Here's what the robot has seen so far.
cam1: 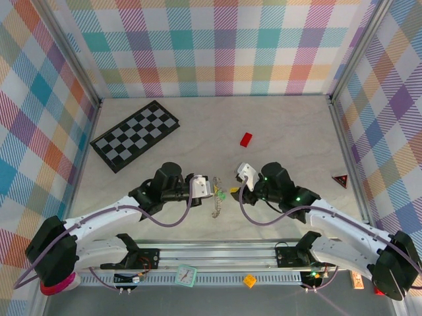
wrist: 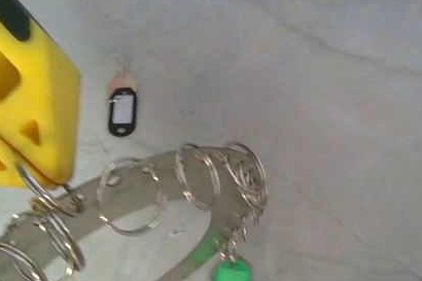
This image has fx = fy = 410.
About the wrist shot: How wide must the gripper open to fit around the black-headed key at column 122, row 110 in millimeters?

About 22 millimetres across.

